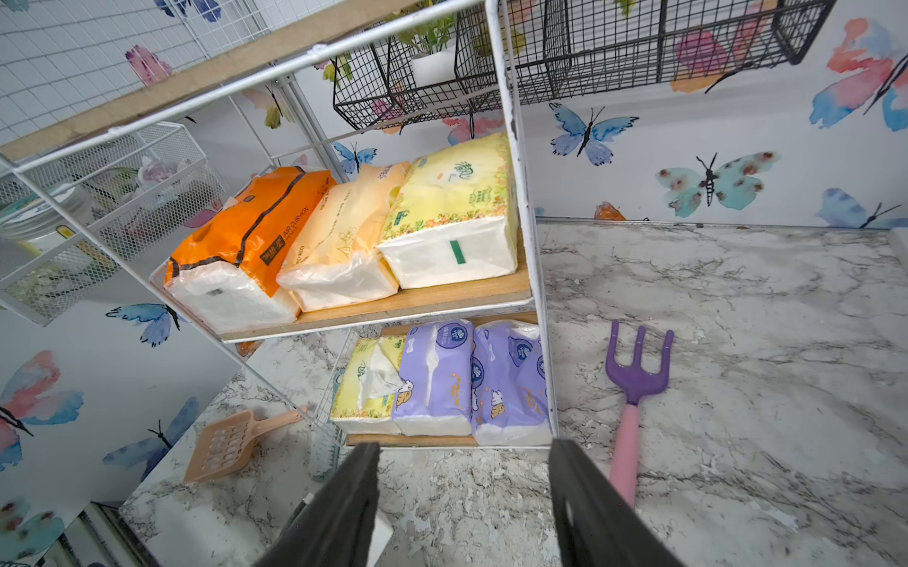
Prompt: Reading this photo right to left, which comes first, the orange pack at pixel column 250, row 233 or the purple-and-pink garden fork at pixel column 638, row 382?
Response: the purple-and-pink garden fork

Prompt: With a horizontal ruler's zero at the left edge of the photo, which has the smaller reading, the orange pack at pixel column 250, row 233 or the purple-and-pink garden fork at pixel column 638, row 382?
Response: the orange pack

Prompt: A shout from the camera bounces off each object. Which of the purple-and-pink garden fork at pixel column 638, row 382 or the orange pack at pixel column 250, row 233 sends its echo back slower?
Response: the purple-and-pink garden fork

Prompt: If the picture loses rows of pixels from its top, does the purple-and-pink garden fork at pixel column 638, row 382 outlast the orange pack at pixel column 250, row 233?
Response: yes

